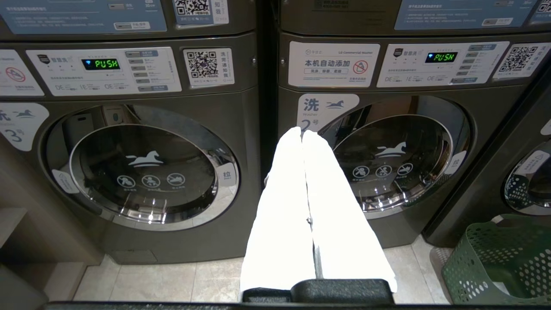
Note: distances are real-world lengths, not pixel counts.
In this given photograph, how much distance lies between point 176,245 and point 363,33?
100.8 centimetres

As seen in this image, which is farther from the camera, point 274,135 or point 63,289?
point 63,289

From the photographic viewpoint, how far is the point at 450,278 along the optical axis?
1164mm

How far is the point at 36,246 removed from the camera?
3.613 ft

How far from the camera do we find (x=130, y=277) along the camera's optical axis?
4.011 ft

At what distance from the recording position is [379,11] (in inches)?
21.46

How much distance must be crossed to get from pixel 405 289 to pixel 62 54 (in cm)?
140.4

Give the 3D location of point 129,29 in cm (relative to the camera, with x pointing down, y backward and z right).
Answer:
(-24.3, -53.0, -27.8)

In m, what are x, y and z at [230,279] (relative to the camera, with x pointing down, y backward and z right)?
(0.521, -1.211, -0.198)

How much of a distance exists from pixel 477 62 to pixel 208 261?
118.9 centimetres

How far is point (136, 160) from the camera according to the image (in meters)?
0.806

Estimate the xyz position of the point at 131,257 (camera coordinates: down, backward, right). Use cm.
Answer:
(42.6, -119.9, -62.3)

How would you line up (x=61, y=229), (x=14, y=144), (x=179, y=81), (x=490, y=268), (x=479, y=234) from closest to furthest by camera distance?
(x=179, y=81)
(x=14, y=144)
(x=61, y=229)
(x=479, y=234)
(x=490, y=268)

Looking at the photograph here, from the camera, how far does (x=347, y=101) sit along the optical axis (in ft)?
2.282

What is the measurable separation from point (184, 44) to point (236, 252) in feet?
3.024

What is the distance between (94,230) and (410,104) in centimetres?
115.1

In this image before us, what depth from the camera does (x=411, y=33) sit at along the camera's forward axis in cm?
58.0

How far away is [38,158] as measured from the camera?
77.0 cm

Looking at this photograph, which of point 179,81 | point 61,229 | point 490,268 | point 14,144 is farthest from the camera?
point 490,268

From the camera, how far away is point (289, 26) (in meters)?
0.577

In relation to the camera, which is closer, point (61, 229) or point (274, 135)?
point (274, 135)

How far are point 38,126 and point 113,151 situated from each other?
17.1cm
